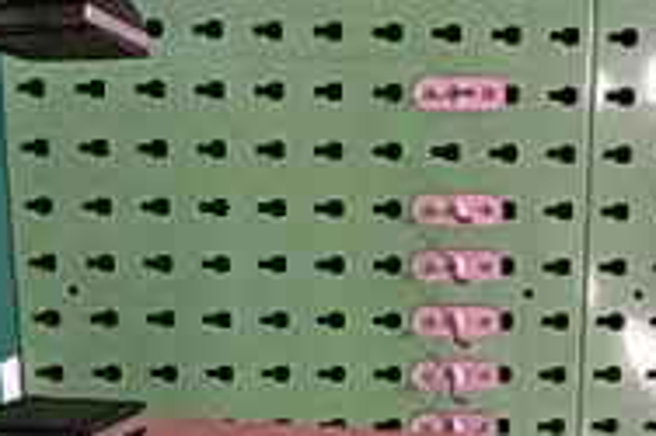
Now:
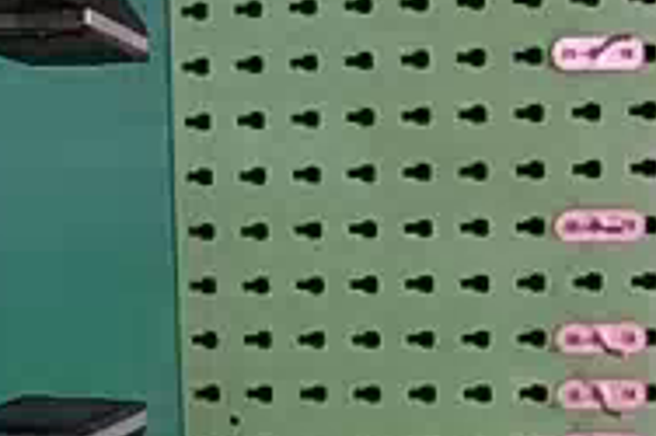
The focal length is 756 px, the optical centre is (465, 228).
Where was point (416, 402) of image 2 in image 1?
[267, 273]
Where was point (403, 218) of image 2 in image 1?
[253, 78]
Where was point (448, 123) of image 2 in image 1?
out of view
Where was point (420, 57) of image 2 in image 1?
out of view
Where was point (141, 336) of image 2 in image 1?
out of view
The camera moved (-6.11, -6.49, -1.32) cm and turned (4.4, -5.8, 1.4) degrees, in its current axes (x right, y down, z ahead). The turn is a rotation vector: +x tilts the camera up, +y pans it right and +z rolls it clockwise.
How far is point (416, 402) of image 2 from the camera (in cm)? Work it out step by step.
Match in image 1: (267, 273)
Lens distortion: small
Without the rotation = (267, 273) rotated by (-4.4, 5.8, -1.4) degrees = (348, 334)
Disparity in x = 348 - 416 = -68 px
Pixels from centre = 348 - 465 = -117 px
Depth = (focal length * move right - pixels from centre * move ahead) / disparity = (756 * (-6.11) - (-117) * (-1.32)) / (-68) = (-4619.16 - 154.44) / (-68) = -4773.6 / (-68) = 70.2 cm
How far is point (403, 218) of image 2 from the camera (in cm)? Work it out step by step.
Match in image 1: (253, 78)
Lens distortion: small
Without the rotation = (253, 78) rotated by (-4.4, 5.8, -1.4) degrees = (333, 144)
Disparity in y = 144 - 218 = -74 px
Pixels from centre = 144 - 228 = -84 px
Depth = (focal length * move down - pixels from centre * move ahead) / disparity = (756 * (-6.49) - (-84) * (-1.32)) / (-74) = (-4906.44 - 110.88) / (-74) = -5017.32 / (-74) = 67.8 cm
